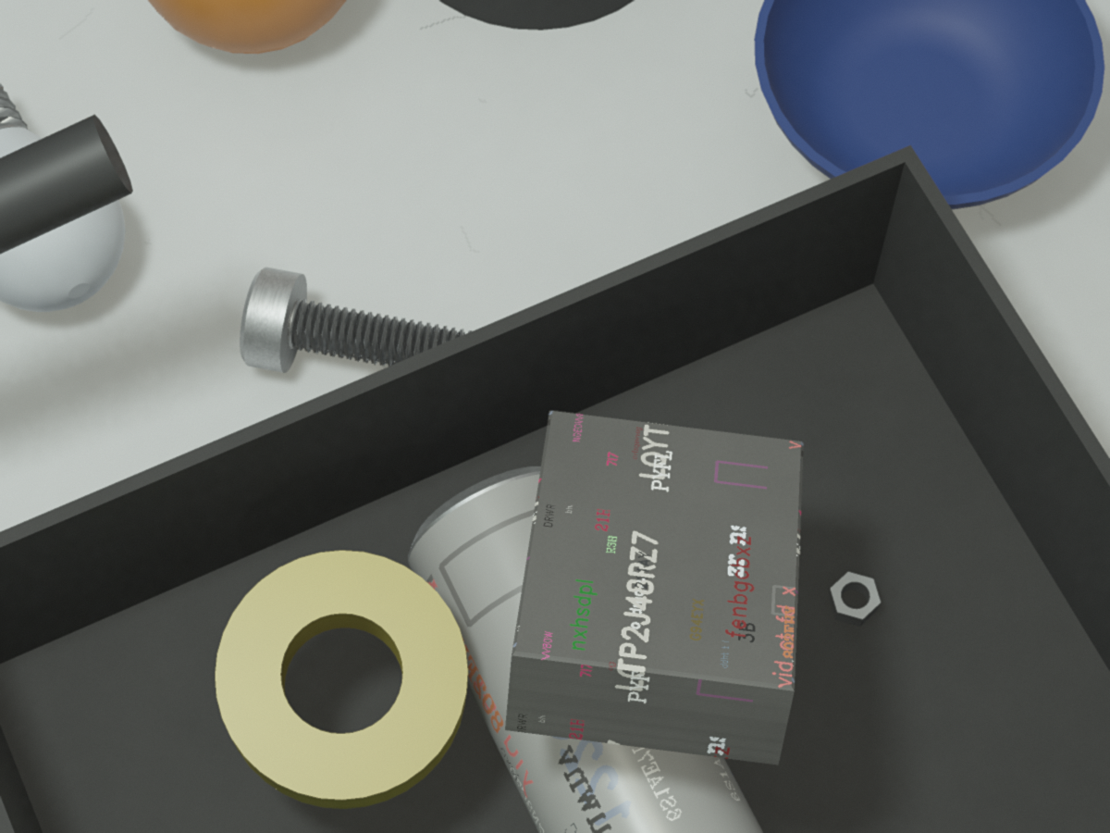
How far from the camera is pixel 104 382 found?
0.708m

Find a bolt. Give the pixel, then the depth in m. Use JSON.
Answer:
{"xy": [323, 328], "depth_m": 0.692}

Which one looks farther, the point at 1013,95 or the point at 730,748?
the point at 1013,95

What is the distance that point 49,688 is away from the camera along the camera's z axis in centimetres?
66.4

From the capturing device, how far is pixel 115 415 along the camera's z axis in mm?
704

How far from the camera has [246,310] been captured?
2.251 ft

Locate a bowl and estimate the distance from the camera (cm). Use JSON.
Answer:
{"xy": [933, 85], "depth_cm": 74.9}

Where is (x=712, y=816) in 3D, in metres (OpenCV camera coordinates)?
(0.040, 0.103, 0.597)

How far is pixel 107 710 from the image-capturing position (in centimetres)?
66.1

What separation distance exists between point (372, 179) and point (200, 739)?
19.0 cm

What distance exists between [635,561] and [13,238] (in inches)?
6.87

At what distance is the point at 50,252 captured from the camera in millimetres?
681

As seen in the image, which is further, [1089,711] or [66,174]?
[1089,711]

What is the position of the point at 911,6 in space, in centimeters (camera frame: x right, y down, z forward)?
(11.6, -13.3, 75.7)

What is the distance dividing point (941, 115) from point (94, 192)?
0.960ft

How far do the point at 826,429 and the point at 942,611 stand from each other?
0.065 meters

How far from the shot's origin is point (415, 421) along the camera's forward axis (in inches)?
25.76

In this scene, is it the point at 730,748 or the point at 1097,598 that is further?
the point at 1097,598

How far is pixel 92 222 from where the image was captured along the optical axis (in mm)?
686
